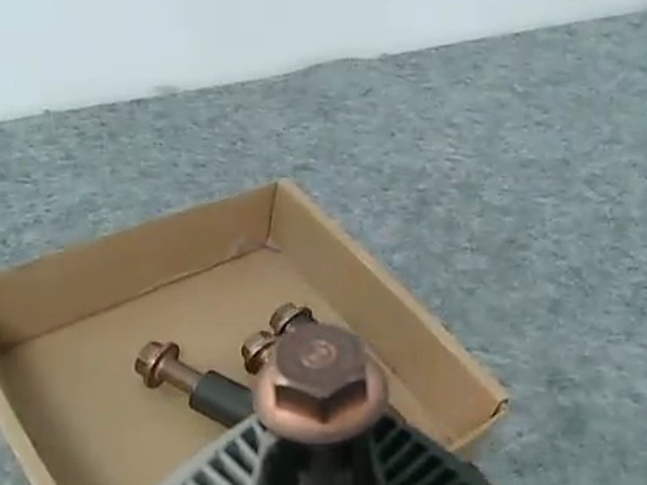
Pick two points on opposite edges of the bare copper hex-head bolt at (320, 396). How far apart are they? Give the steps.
True size ≈ 1.9 cm
Opposite edges: (320, 323), (320, 443)
Size in the image = 443 − 323 = 120 px
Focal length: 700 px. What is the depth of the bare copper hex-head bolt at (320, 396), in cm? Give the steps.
Distance = focal length × true size / size in the image = 700 × 1.9 / 120 = 11.1 cm
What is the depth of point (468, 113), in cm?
50.9
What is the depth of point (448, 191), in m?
0.450
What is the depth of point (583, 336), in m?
0.376
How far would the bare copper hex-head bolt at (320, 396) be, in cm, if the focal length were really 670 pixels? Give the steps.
Distance = focal length × true size / size in the image = 670 × 1.9 / 120 = 10.6 cm
